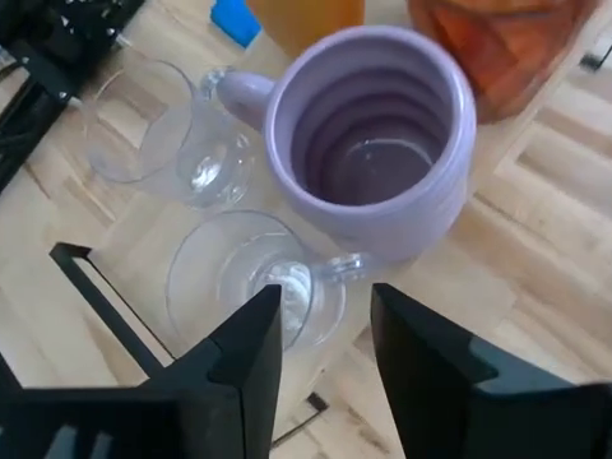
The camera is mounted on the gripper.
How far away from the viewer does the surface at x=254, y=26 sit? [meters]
Depth: 0.487 m.
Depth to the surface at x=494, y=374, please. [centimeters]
The surface at x=494, y=374 sits about 6.2 cm away.
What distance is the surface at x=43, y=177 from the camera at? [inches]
Roughly 21.7 in from the viewpoint.
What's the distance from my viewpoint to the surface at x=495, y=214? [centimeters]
It's 37.7 cm away.
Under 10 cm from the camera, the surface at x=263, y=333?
Yes
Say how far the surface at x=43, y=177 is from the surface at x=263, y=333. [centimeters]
They're about 60.0 cm apart.
